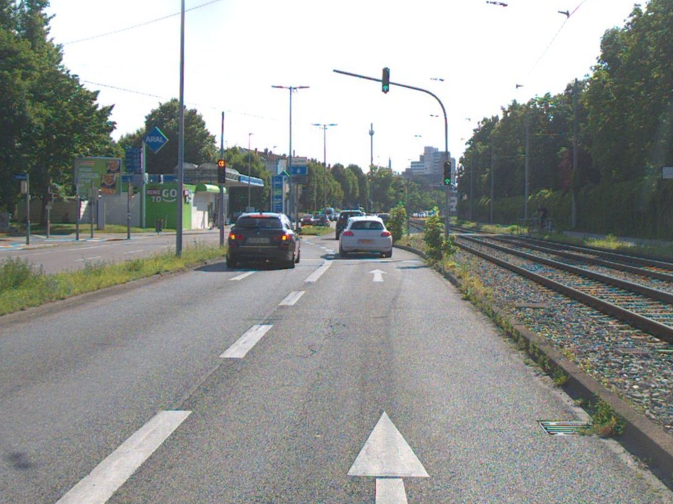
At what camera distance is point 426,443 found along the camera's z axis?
279 inches

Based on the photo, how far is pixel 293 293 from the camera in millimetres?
20266

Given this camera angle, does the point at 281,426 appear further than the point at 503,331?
No

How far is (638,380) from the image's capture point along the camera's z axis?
9.48 m

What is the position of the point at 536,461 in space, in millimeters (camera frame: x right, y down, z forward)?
(1307, 1308, 6594)

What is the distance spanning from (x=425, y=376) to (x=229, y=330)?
4729 mm

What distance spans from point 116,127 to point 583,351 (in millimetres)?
71598

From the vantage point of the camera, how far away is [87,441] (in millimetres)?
7181

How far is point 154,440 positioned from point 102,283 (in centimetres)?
1264

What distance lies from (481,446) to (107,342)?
6630 mm

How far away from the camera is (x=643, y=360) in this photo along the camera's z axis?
1066 cm

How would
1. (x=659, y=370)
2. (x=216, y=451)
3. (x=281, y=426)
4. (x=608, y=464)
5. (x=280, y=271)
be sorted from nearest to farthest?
(x=608, y=464) → (x=216, y=451) → (x=281, y=426) → (x=659, y=370) → (x=280, y=271)

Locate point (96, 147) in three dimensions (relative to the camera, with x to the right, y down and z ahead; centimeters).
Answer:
(-1892, -791, 8099)

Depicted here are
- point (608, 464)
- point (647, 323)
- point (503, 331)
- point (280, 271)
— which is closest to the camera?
point (608, 464)

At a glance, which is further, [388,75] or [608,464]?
[388,75]

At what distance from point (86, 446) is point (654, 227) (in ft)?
159

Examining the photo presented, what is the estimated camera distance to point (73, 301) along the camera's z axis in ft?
56.3

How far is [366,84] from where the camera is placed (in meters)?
36.4

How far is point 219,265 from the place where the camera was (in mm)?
31284

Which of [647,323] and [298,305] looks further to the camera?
[298,305]

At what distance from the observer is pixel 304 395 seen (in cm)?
901

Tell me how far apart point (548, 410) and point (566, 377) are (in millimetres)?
1164

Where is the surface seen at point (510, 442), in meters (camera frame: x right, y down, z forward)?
(1.24, 1.29, 7.19)
